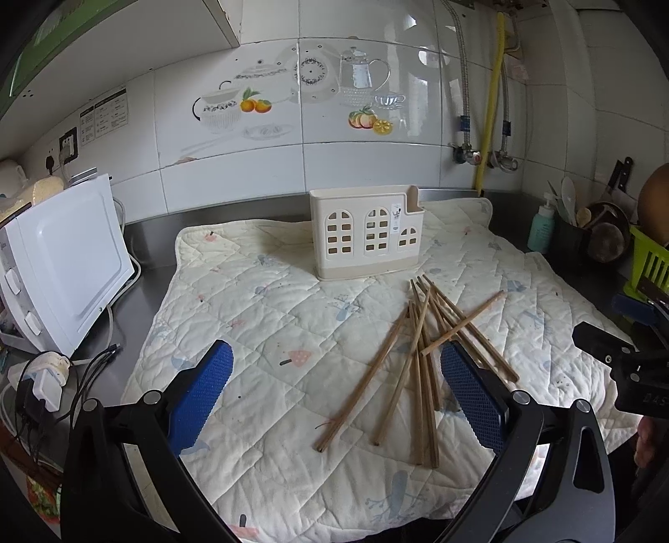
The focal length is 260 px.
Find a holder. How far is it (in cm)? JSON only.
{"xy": [364, 234], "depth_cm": 41.0}
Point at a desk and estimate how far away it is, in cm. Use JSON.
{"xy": [142, 267], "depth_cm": 51.4}
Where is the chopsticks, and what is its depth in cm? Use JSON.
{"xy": [418, 355], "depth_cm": 27.8}
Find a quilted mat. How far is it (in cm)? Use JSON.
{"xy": [268, 318], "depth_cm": 35.0}
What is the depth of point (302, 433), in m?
0.20
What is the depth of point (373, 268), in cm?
44.3
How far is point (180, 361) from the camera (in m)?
0.27
